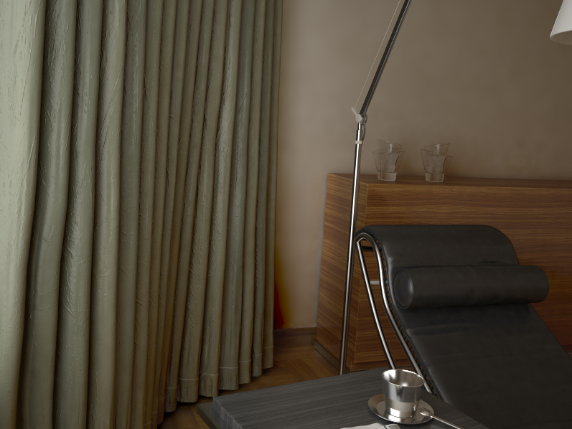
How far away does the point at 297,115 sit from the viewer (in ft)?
10.2

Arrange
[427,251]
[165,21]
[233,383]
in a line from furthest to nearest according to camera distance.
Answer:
1. [233,383]
2. [427,251]
3. [165,21]

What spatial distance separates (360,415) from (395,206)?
1510 mm

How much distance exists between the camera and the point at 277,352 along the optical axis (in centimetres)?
323

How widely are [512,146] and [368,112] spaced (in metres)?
0.95

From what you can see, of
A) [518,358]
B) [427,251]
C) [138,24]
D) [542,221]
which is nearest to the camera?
[138,24]

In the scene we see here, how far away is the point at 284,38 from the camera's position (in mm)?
3006

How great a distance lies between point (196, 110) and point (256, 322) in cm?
103

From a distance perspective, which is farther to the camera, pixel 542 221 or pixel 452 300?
pixel 542 221

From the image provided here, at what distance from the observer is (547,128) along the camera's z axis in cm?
368

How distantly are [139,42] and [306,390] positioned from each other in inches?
42.3

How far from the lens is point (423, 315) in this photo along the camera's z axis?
216 cm

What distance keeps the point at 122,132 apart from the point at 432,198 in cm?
160

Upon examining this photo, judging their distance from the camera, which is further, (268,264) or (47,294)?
(268,264)

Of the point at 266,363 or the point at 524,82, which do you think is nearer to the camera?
the point at 266,363

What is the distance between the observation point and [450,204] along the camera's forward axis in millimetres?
2985

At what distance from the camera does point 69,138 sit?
163cm

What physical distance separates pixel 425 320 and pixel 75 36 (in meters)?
1.40

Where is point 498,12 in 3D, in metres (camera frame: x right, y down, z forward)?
(1.17, -1.11, 3.42)

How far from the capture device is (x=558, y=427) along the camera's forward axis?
1.94 metres

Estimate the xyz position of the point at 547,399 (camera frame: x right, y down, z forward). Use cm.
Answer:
(80, 56, 202)

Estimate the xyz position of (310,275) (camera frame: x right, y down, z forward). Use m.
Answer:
(0.12, 0.31, 3.28)

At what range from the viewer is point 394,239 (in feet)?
7.40
